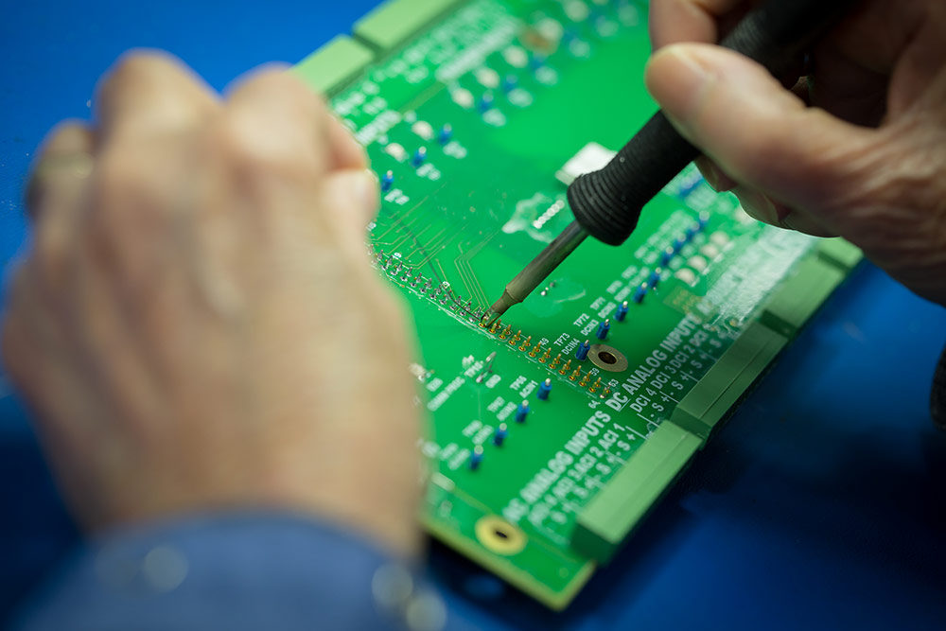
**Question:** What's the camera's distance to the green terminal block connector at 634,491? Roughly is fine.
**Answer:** The camera is 0.40 m from the green terminal block connector at 634,491.

